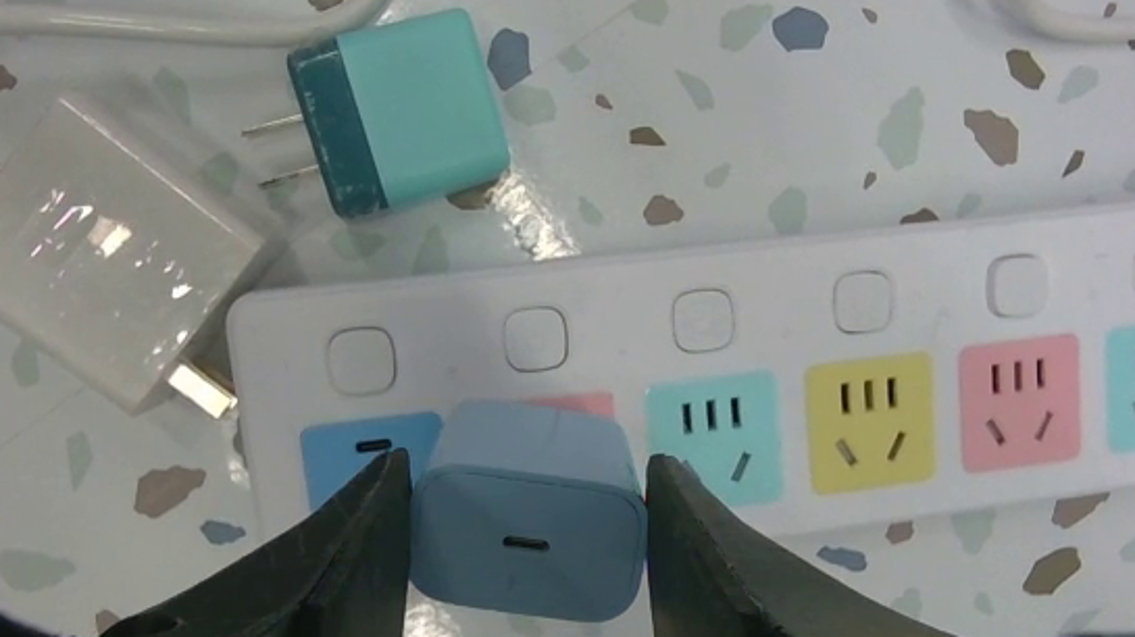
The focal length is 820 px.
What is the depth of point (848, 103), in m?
0.229
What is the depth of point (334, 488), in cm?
19.7
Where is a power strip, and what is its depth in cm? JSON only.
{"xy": [902, 373], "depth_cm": 21.0}
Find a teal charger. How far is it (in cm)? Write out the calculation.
Pixel: (398, 103)
Edges: (311, 138), (490, 85)
Span in pixels = √((490 - 311)² + (138 - 85)²) = 187 px
Physical span ≈ 4.4 cm
Distance = focal length · physical span / span in pixels = 820 · 4.4 / 187 = 19.3 cm
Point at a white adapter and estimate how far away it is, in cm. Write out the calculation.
Pixel: (96, 248)
Edges: (63, 361), (195, 176)
Span in pixels = √((195 - 63)² + (361 - 176)²) = 227 px
Physical span ≈ 5.3 cm
Distance = focal length · physical span / span in pixels = 820 · 5.3 / 227 = 19.1 cm
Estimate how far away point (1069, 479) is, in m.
0.219
